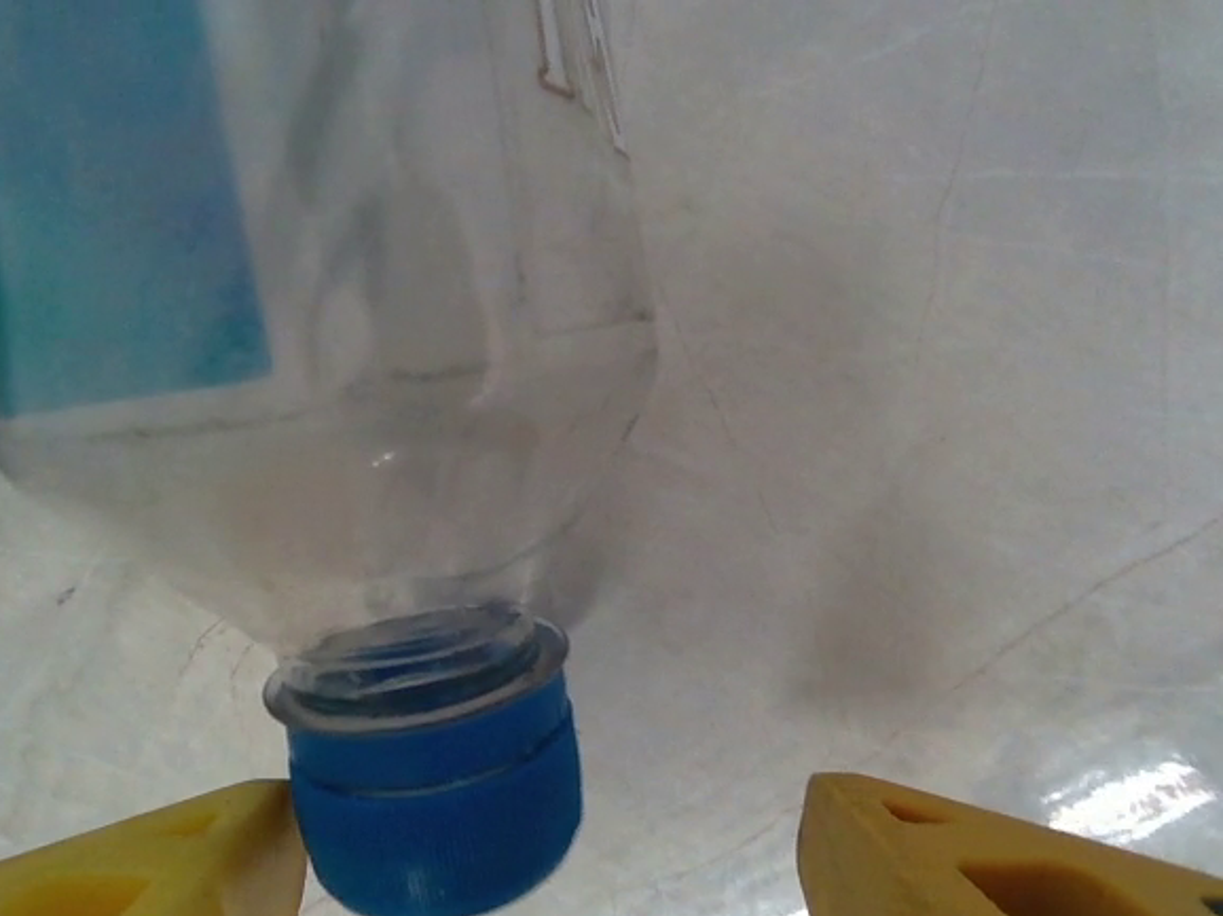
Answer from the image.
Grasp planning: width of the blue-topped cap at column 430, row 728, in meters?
around 0.029m
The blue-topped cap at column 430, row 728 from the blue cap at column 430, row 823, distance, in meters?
around 0.009m
